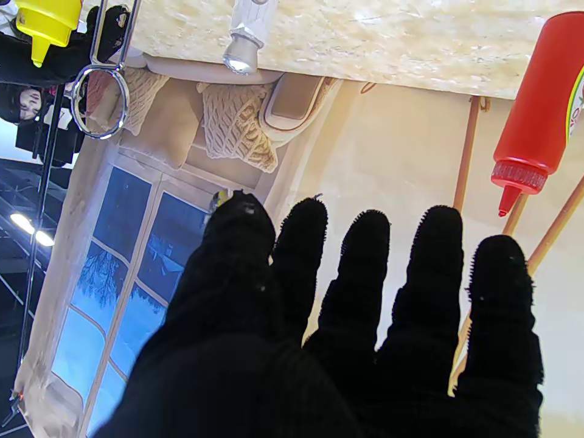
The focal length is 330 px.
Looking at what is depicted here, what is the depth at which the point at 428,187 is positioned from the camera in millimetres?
489

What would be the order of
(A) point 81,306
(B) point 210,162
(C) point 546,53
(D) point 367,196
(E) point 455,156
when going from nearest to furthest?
1. (C) point 546,53
2. (E) point 455,156
3. (D) point 367,196
4. (B) point 210,162
5. (A) point 81,306

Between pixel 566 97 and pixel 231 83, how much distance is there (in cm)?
62.1

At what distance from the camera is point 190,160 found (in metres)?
0.720

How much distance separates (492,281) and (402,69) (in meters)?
0.410

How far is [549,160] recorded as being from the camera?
242 mm

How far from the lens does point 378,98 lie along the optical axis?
54.5 centimetres

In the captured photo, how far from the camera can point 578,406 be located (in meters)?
0.356

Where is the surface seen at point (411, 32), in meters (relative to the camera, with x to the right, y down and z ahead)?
(0.124, -0.192, 0.338)

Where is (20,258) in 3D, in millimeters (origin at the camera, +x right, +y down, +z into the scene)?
(-2366, 350, 3007)

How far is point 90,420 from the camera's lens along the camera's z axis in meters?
0.753

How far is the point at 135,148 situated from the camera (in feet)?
2.682

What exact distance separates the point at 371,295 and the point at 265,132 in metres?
0.563

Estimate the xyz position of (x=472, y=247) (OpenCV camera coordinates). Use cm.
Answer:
(25.3, 4.0, 45.0)

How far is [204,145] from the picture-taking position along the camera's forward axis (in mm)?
715

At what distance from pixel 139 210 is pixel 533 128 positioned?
74.5cm

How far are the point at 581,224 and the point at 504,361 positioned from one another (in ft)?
1.356

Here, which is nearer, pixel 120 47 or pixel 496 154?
pixel 496 154

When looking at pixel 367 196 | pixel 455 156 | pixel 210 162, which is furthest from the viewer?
pixel 210 162

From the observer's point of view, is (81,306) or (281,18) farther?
(81,306)

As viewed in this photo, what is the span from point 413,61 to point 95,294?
0.825m

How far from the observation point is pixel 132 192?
793 mm

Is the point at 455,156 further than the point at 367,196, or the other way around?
the point at 367,196
